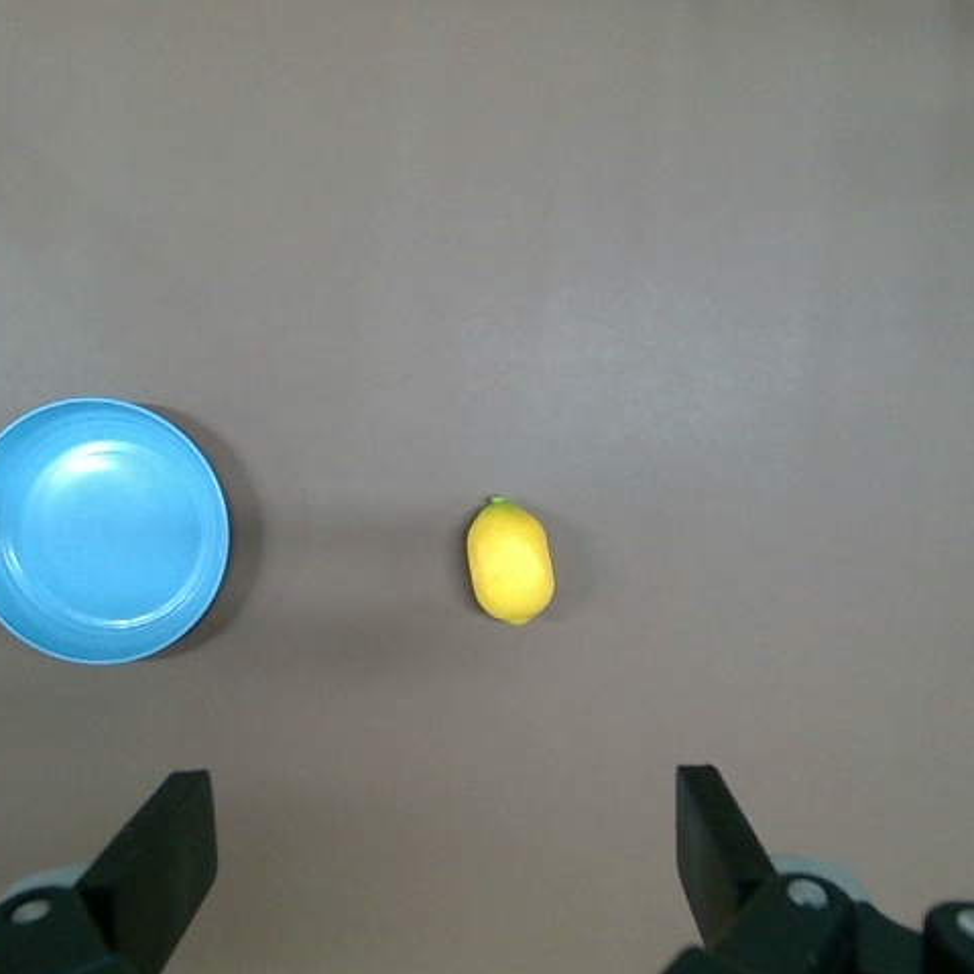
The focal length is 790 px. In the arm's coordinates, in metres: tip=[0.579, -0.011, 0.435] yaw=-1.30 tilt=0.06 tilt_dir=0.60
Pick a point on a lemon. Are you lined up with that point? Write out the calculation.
Lemon: pixel (509, 560)
Going straight down, the gripper lands at: (488, 545)
Error right in the image ~ 0.014 m
Error up in the image ~ -0.009 m
Image right, in the arm's axes = (cos(yaw), sin(yaw)) = (cos(-1.30), sin(-1.30)) = (0.267, -0.964)
Image up, in the arm's axes = (-sin(yaw), cos(yaw)) = (0.964, 0.267)
Move = error right * image right + error up * image up = 0.014 * (0.267, -0.964) + (-0.009) * (0.964, 0.267) = (-0.005, -0.016) m
Goal = tip + move = (0.579, -0.011) + (-0.005, -0.016) = (0.574, -0.027) m
Distance to move = sqrt((-0.005)**2 + (-0.016)**2) = 0.017 m
Lined up (within 0.02 m)? 0.017 < 0.02, so yes
